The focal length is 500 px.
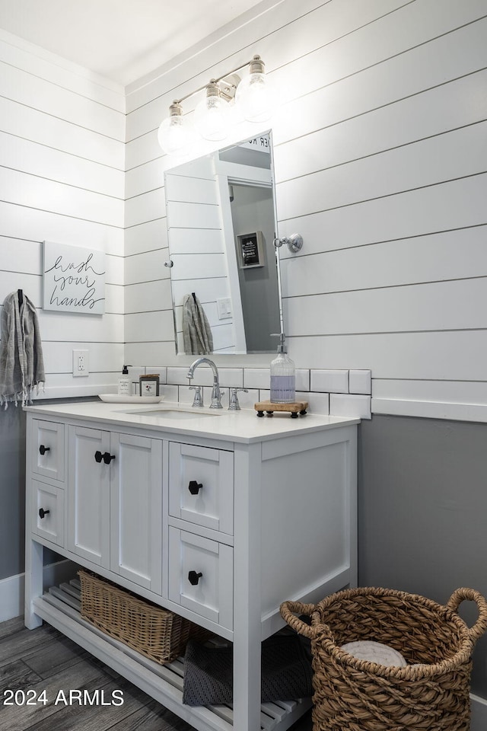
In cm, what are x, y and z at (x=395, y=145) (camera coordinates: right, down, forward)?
(46, -66, 149)

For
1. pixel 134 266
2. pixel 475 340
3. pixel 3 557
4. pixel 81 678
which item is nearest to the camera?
pixel 475 340

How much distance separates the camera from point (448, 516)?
1396 millimetres

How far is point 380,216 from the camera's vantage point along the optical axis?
152cm

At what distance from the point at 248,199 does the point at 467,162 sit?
0.77 m

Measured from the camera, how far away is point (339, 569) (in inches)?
59.3

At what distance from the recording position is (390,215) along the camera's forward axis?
4.92 feet

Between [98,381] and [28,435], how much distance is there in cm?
46

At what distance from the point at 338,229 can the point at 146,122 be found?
125 cm

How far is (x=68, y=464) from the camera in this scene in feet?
5.76

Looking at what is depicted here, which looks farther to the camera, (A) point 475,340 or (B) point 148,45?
(B) point 148,45

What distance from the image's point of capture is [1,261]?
6.44 ft

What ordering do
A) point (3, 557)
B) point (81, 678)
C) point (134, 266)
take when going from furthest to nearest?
point (134, 266)
point (3, 557)
point (81, 678)

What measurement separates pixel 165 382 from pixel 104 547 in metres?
0.83

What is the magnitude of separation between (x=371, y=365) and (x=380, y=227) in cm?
42

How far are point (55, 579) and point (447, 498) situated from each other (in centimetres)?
166

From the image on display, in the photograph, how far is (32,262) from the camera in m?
2.06

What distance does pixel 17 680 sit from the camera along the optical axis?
1569 mm

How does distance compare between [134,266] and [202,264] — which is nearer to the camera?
[202,264]

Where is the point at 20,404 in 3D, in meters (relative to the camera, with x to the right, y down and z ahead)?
(-0.91, 0.16, 2.03)

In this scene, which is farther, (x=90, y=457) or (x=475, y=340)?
(x=90, y=457)

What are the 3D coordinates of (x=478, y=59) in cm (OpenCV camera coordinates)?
(63, -82, 133)

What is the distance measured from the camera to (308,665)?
143 centimetres
